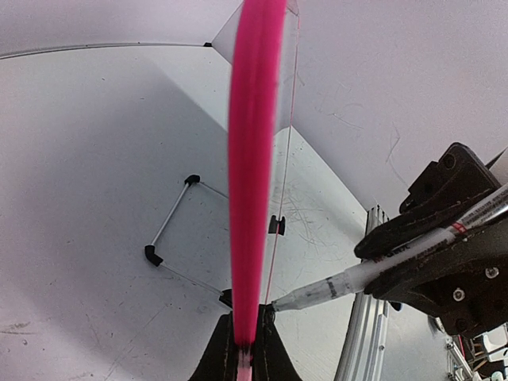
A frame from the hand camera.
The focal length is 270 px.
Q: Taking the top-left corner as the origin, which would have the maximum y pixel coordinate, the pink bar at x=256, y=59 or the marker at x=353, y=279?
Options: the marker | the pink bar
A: the marker
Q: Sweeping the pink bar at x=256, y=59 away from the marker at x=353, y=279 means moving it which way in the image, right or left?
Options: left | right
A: left
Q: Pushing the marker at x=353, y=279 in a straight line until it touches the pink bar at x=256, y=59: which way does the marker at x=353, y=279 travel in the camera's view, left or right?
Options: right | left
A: left
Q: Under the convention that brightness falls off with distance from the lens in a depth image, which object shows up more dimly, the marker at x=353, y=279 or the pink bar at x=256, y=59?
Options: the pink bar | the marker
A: the marker
